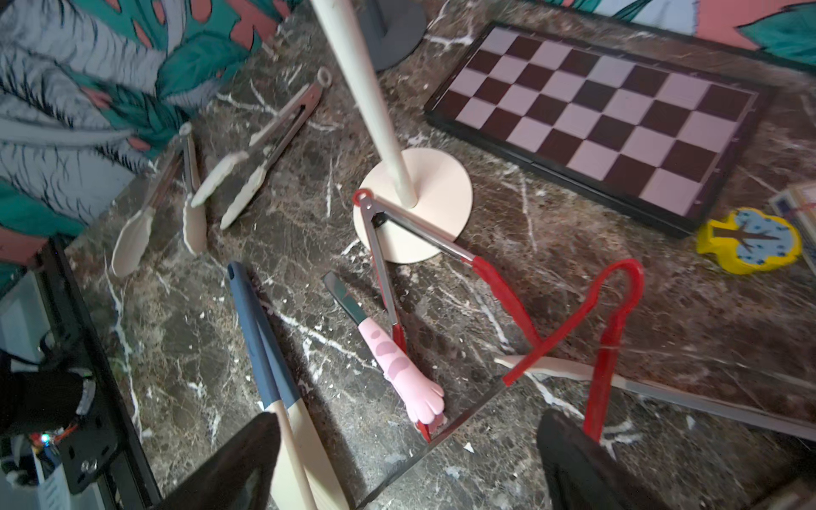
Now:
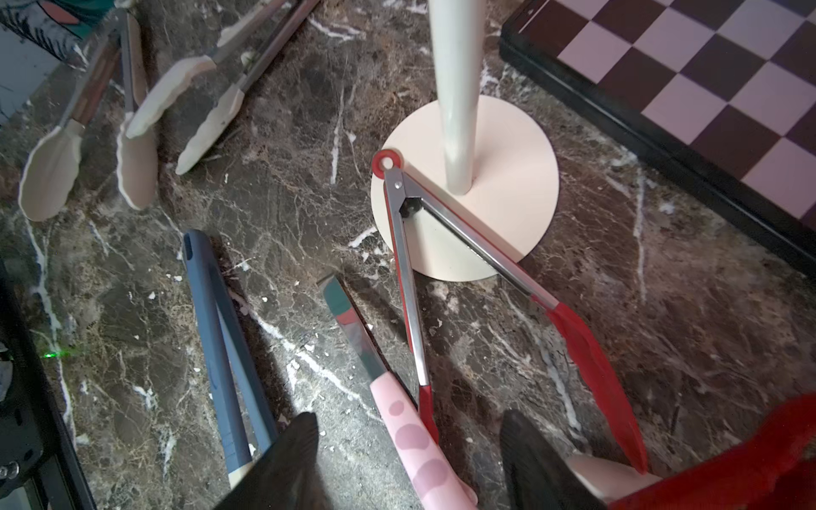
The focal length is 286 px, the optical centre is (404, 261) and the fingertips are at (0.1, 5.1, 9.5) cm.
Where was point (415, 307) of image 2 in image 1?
[387, 282]
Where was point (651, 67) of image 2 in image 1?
[508, 116]
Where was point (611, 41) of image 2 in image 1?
[485, 105]
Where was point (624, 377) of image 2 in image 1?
[531, 302]
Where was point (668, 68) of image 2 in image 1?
[517, 115]
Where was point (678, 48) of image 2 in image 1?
[521, 103]
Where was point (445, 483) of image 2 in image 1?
[408, 367]
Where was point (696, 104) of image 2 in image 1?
[535, 130]
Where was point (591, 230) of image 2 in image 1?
[497, 214]
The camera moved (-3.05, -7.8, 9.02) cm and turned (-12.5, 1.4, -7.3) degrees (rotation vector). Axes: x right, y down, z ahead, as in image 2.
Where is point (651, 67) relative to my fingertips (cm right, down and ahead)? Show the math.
Match in image 1: (508, 116)
Lens distortion: small
Corrected for the turn = (508, 116) rotated by (12.5, -1.4, 7.3) degrees = (539, 46)
Parallax in x = 539 - 651 = -112 px
Pixels from centre = 539 - 404 = 135 px
Depth = (focal length * move right - pixels from centre * move ahead) / parallax = (286 * (-3.05) - 135 * 9.02) / (-112) = (-872.3 - 1217.7) / (-112) = -2090 / (-112) = 18.7 cm
Right of the camera ≈ 16.2 cm
Down from the camera ≈ -11.9 cm
From the fingertips = (right, down, depth) - fingertips = (16.2, -11.9, 18.7) - (0.1, 5.1, 9.5) = (16.1, -17.0, 9.2) cm
Between the fingers? no
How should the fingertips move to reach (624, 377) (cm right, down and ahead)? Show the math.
Match in image 1: (531, 302)
Lens distortion: small
Corrected for the turn = (531, 302) rotated by (12.5, -1.4, 7.3) degrees = (519, 254)
Parallax in y = 254 - 377 = -123 px
Pixels from centre = 254 - 261 = -7 px
Depth = (focal length * move down - pixels from centre * move ahead) / parallax = (286 * (-7.8) - (-7) * 9.02) / (-123) = (-2230.8 - (-63.14)) / (-123) = -2167.66 / (-123) = 17.6 cm
Right of the camera ≈ 13.6 cm
Down from the camera ≈ 6.6 cm
From the fingertips = (right, down, depth) - fingertips = (13.6, 6.6, 17.6) - (0.1, 5.1, 9.5) = (13.5, 1.5, 8.1) cm
Between the fingers? no
